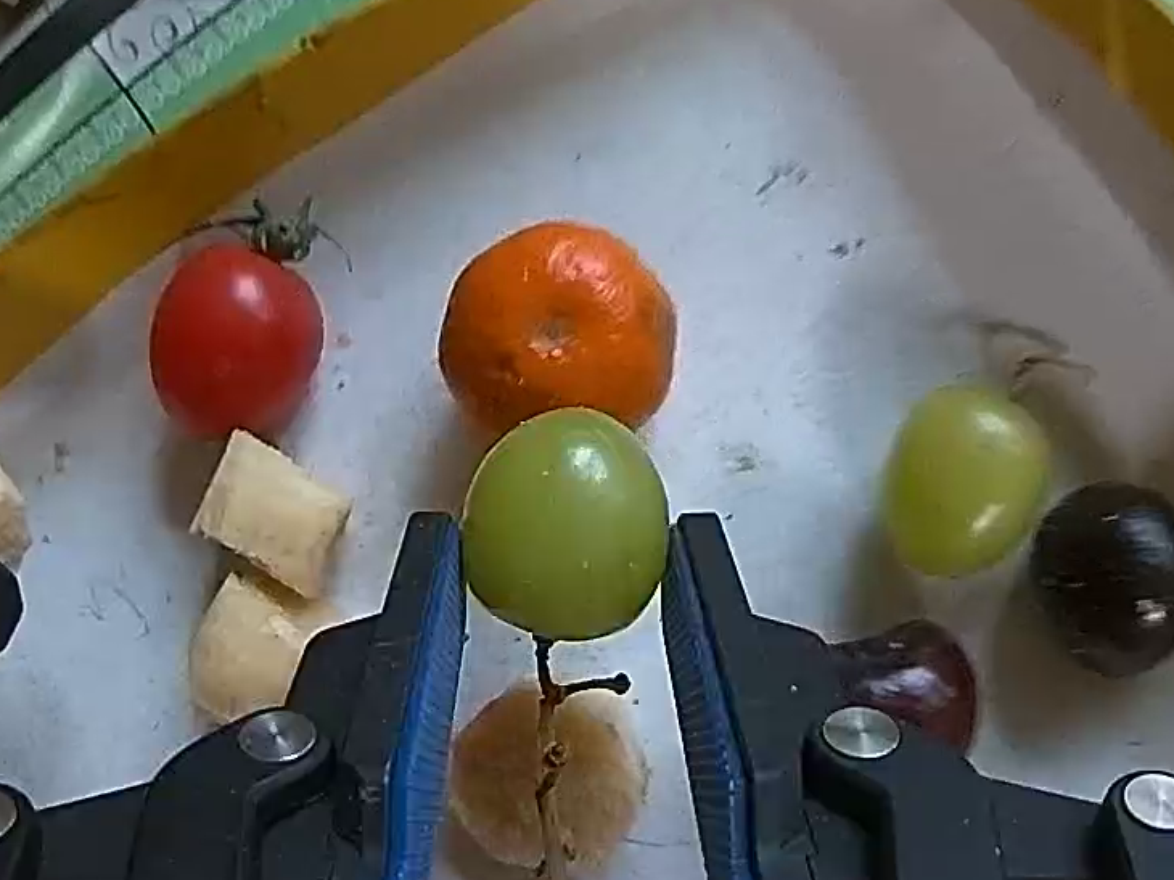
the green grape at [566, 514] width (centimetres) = 2.5
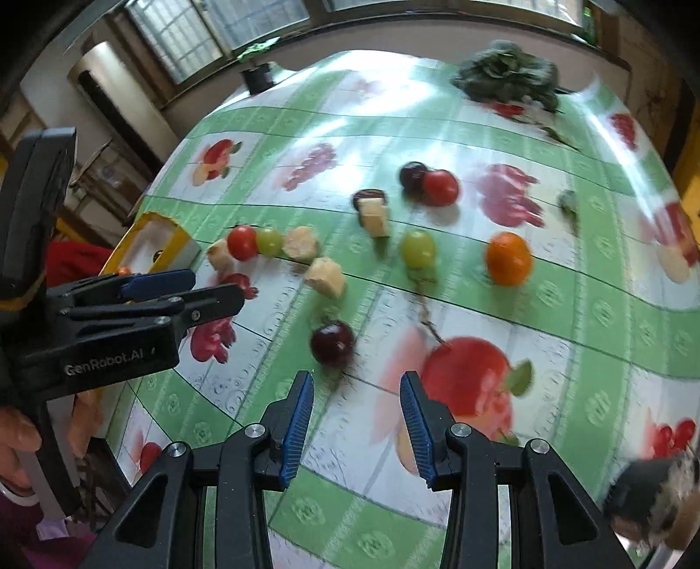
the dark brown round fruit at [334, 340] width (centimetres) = 2.7
